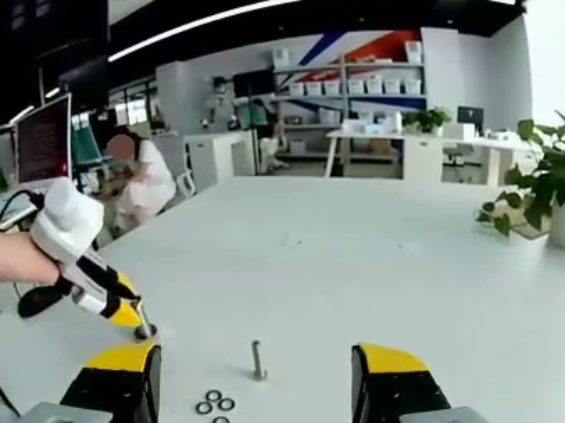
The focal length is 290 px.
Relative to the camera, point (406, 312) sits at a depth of 41 centimetres.
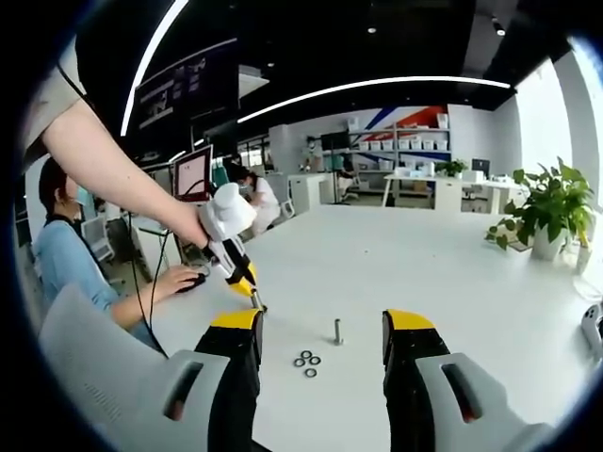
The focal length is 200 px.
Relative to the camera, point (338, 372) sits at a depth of 25 centimetres.
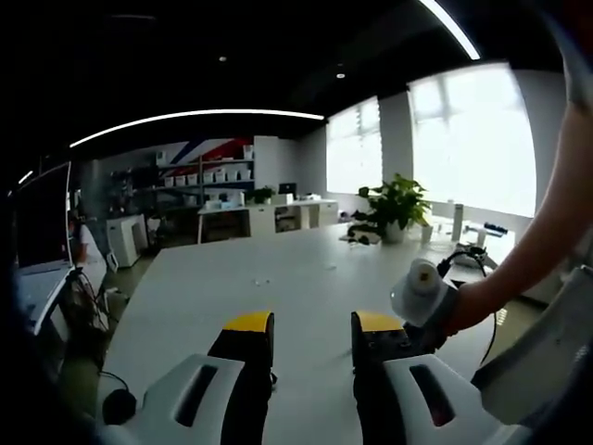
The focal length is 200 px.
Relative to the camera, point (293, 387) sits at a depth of 24 centimetres.
